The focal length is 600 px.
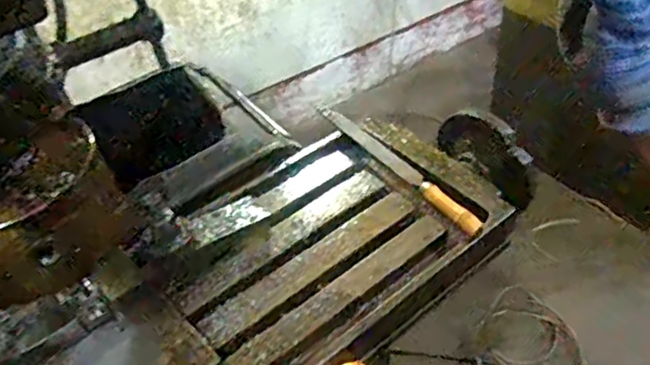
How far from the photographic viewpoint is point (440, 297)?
67.3 centimetres

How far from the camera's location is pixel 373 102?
2443 mm

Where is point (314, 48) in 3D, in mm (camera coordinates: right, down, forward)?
(-32, -462, 2116)

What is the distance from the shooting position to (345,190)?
0.670 metres

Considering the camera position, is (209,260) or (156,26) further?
(209,260)

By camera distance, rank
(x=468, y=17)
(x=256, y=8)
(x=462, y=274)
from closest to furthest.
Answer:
(x=462, y=274)
(x=256, y=8)
(x=468, y=17)

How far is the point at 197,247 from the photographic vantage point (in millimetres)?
574

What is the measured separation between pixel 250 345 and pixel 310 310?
6.1 cm

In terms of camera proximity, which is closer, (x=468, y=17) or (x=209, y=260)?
(x=209, y=260)

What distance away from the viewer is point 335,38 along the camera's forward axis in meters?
2.110

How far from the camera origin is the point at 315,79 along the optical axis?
222.0 centimetres

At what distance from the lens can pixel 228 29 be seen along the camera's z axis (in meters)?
1.913

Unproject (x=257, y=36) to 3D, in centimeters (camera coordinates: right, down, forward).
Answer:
(-21.3, -46.7, 197.4)

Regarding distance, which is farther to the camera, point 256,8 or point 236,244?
point 256,8

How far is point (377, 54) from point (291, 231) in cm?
178.8

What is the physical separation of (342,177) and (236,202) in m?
0.131

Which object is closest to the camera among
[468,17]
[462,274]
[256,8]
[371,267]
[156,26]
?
[156,26]

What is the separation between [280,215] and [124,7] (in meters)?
1.222

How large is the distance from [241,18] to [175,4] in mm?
204

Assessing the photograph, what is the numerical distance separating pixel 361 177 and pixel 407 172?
2.07 inches

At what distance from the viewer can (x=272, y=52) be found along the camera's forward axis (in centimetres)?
203.3

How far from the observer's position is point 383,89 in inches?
95.97

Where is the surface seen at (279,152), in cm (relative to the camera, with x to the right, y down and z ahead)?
(-5.1, -3.5, 70.4)
